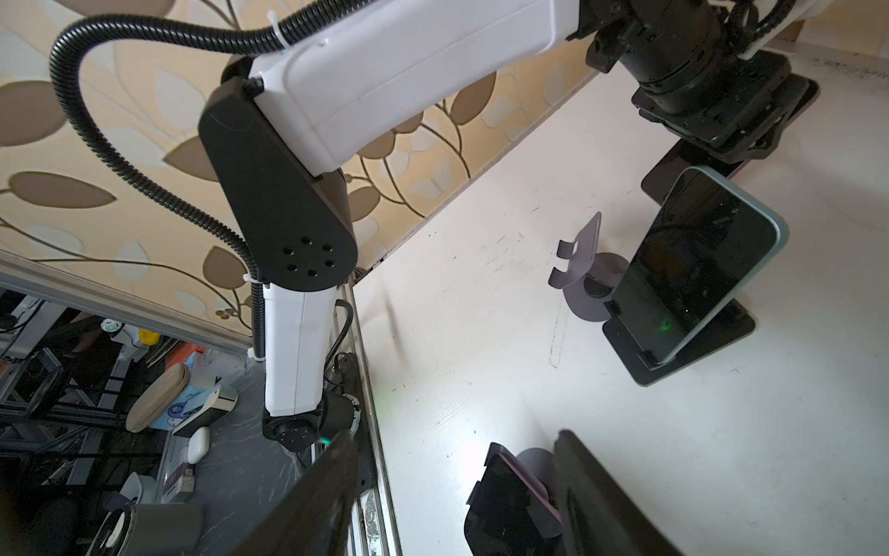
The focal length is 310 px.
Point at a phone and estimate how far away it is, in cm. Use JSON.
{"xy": [714, 236], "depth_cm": 20.1}
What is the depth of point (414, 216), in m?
0.66
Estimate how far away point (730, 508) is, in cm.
24.5
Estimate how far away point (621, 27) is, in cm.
20.8
